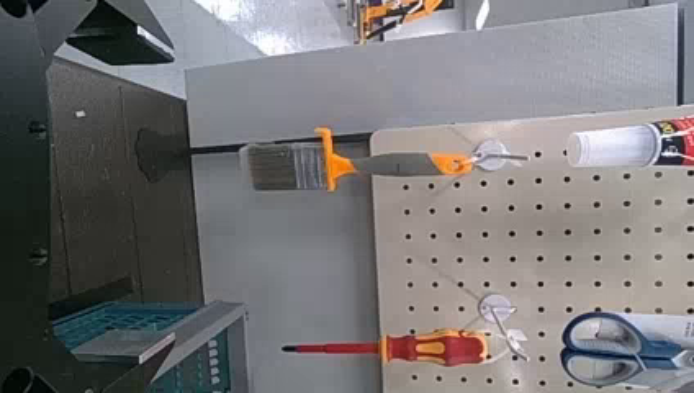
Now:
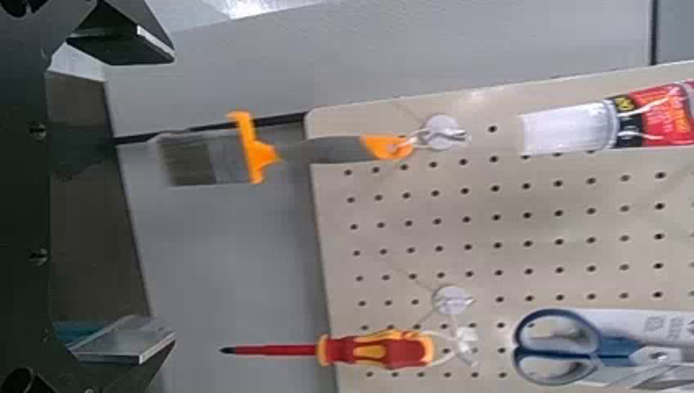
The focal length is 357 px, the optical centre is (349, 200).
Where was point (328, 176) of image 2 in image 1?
[387, 189]
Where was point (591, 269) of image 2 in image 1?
[627, 284]
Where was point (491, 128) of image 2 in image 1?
[536, 153]
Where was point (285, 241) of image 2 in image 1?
[340, 248]
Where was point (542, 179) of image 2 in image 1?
[582, 200]
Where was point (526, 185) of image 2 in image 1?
[567, 205]
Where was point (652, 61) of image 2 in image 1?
[679, 102]
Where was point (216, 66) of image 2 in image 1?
[290, 90]
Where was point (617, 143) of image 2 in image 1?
[659, 160]
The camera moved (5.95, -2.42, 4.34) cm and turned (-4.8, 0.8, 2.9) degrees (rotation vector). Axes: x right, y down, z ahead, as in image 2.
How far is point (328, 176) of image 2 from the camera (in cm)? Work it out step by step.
Same point in image 1: (387, 189)
Lens distortion: small
Corrected for the turn = (387, 189) rotated by (4.8, -0.8, -2.9) degrees = (381, 157)
Disparity in x = 381 − 328 = 53 px
Pixels from centre = 381 − 349 = 32 px
Depth = (focal length × move right − pixels from centre × move ahead) ÷ disparity = (357 × 5.95 − 32 × 4.34) ÷ 53 = (2124.15 − 138.88) ÷ 53 = 1985.27 ÷ 53 = 37.5 cm
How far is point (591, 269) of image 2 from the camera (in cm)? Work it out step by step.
Same point in image 1: (627, 284)
Lens distortion: small
Corrected for the turn = (627, 284) rotated by (4.8, -0.8, -2.9) degrees = (618, 239)
Disparity in y = 239 − 269 = -30 px
Pixels from centre = 239 − 200 = 39 px
Depth = (focal length × move down − pixels from centre × move ahead) ÷ disparity = (357 × (-2.42) − 39 × 4.34) ÷ (-30) = (-863.94 − 169.26) ÷ (-30) = -1033.2 ÷ (-30) = 34.4 cm
